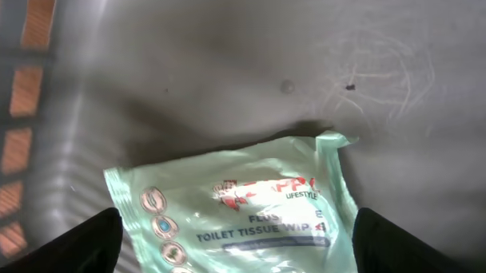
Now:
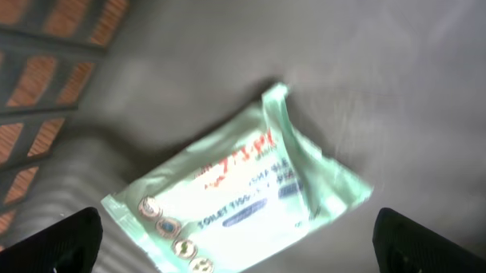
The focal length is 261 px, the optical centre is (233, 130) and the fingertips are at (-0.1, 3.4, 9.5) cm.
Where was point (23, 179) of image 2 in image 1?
[17, 142]
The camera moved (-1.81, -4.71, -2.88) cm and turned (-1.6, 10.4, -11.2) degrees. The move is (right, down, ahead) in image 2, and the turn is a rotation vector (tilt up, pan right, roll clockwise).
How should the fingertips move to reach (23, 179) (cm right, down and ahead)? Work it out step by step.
Match in image 1: (17, 142)
Lens distortion: small
Corrected for the turn = (17, 142) rotated by (1.6, -10.4, 11.2) degrees = (-75, 81)
Parallax in x = -75 − 23 = -98 px
Pixels from centre = -75 − 233 = -308 px
Depth = (focal length × move right − pixels from centre × move ahead) / parallax = (261 × (-1.81) − (-308) × (-2.88)) / (-98) = (-472.41 − 887.04) / (-98) = -1359.45 / (-98) = 13.9 cm
Right of the camera = (x − centre x) × depth / focal length = (23 − 233) × 13.9 / 261 = -11.2 cm
Down from the camera = (y − centre y) × depth / focal length = (179 − 130) × 13.9 / 261 = 2.6 cm
Offset = (right, down, depth) − fingertips = (-11.2, 2.6, 13.9) − (-0.1, 3.4, 9.5) = (-11.1, -0.8, 4.4) cm
Between the fingers? no
